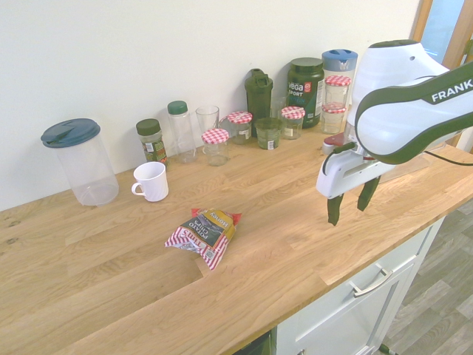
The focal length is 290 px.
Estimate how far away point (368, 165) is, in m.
0.539
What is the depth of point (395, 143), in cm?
34.8
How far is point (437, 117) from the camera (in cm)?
31.1
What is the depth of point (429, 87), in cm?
30.9
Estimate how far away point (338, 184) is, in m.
0.515
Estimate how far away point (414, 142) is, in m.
0.335
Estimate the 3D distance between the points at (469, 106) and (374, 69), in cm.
17.0
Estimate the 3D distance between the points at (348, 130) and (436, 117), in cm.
19.4
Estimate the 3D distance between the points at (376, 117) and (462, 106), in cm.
8.5
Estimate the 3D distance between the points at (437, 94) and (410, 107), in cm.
2.8
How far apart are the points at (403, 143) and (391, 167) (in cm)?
26.6
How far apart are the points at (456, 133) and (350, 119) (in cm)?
15.3
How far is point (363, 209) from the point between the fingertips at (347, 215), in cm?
4.1
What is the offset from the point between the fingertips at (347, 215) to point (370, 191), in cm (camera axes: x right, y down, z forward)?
3.9, -5.4, -2.4
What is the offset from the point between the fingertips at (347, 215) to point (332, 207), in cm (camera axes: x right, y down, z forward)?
-4.9, -2.3, -5.0
